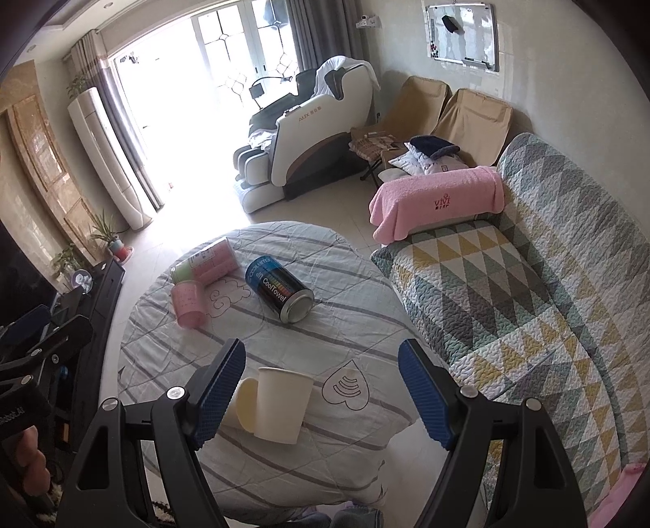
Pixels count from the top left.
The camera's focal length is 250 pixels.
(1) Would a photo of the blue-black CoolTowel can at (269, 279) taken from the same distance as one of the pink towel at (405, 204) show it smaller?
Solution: yes
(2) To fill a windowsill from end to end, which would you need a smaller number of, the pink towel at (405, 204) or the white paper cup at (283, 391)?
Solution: the pink towel
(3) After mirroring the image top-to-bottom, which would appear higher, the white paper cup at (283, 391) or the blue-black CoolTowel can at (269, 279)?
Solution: the white paper cup
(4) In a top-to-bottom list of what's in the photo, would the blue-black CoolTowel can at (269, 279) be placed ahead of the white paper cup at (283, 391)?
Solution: yes
